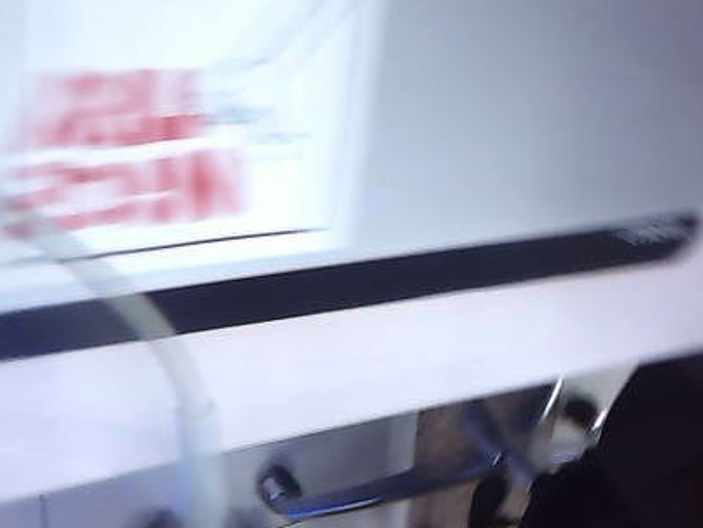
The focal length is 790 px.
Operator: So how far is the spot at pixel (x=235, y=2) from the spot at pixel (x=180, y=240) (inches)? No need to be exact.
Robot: 2 inches
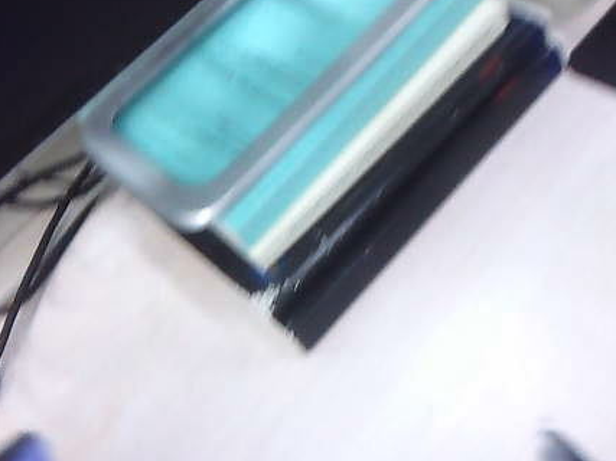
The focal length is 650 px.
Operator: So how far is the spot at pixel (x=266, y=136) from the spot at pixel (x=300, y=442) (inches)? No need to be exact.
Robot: 7 inches
